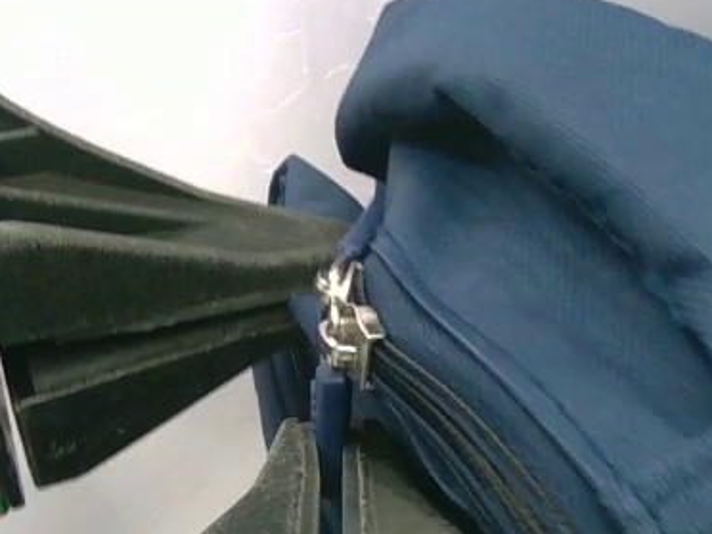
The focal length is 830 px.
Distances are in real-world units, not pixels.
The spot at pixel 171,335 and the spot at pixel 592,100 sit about 8.7 centimetres from each other.
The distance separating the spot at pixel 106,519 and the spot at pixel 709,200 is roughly 58.0 centimetres.
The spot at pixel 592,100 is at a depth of 12.2 centimetres.
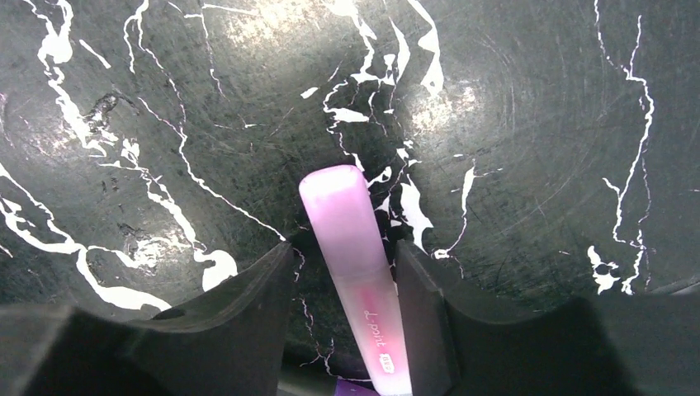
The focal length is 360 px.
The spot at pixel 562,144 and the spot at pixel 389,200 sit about 7.1 centimetres from each other.
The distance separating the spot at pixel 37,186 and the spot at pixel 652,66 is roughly 23.8 centimetres.
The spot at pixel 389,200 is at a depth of 14.6 centimetres.
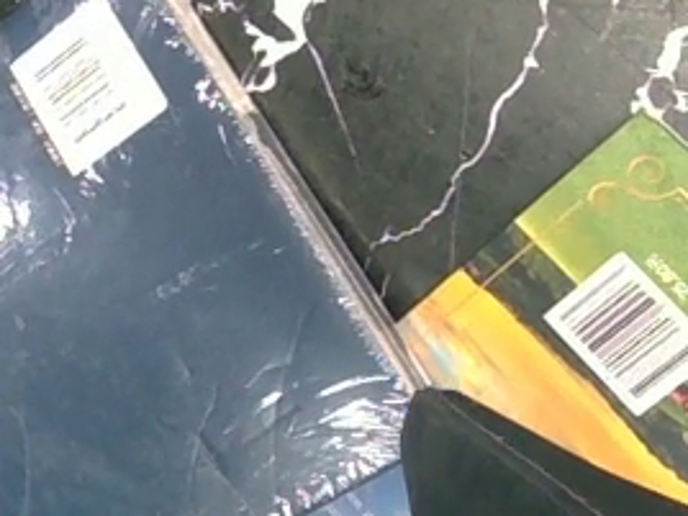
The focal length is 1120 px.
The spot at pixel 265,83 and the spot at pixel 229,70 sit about 1.3 centimetres from each other.
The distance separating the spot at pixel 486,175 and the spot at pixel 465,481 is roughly 16.6 centimetres.
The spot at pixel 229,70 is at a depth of 28.5 centimetres.
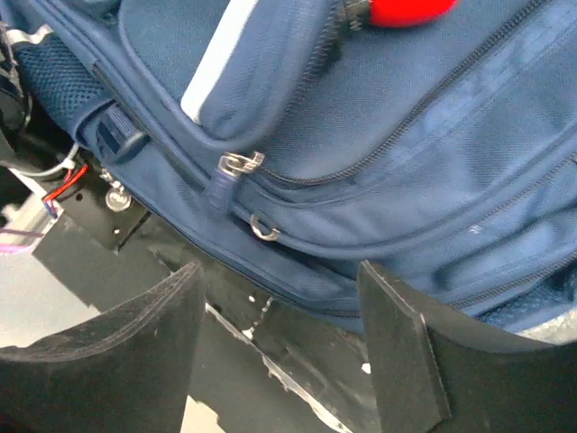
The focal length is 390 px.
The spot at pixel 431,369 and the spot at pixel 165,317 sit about 6.3 centimetres from each other.
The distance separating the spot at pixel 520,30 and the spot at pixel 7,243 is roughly 35.6 centimetres.
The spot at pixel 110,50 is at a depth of 19.6 centimetres.
